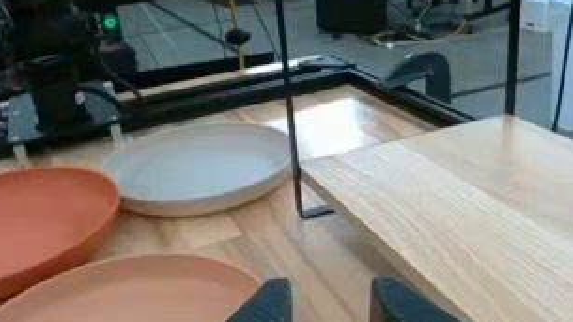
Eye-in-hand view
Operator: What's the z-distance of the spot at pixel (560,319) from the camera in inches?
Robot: 11.0 inches.
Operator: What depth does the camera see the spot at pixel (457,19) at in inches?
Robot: 158.0 inches.
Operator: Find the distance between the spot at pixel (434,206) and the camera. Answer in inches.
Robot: 15.5 inches.
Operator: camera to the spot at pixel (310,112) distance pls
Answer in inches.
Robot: 28.5 inches.
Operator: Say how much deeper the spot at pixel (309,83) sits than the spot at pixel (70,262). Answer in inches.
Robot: 14.5 inches.
